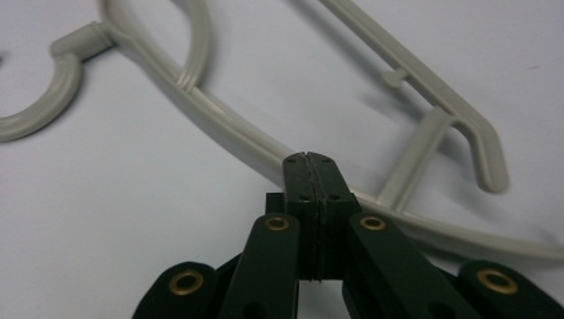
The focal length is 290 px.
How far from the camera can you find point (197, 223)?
0.117 metres

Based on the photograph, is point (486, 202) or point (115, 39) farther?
point (115, 39)

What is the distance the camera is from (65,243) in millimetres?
115

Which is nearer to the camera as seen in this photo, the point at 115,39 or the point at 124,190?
the point at 124,190

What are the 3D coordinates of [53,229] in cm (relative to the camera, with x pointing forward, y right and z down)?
(11.7, -9.3, 2.9)

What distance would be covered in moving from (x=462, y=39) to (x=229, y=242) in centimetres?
15.6

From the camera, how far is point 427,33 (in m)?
0.154

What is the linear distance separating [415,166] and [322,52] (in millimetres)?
78

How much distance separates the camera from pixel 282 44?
0.153m

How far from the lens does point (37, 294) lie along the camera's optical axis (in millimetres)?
107

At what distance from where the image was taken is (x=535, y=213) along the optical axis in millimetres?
115

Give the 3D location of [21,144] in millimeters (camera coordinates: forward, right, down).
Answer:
(133, -120, -7)

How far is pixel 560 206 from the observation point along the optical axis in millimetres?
116

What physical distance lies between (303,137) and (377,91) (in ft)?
0.145

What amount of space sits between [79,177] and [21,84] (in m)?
0.067

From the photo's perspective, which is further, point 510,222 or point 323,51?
point 323,51

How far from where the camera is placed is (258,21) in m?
0.160
